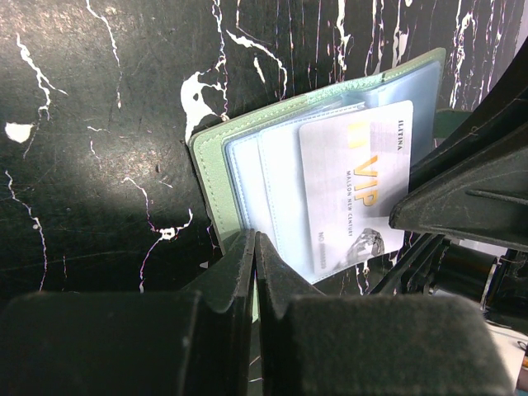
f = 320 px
camera depth of the card holder at pixel (246, 158):
13 centimeters
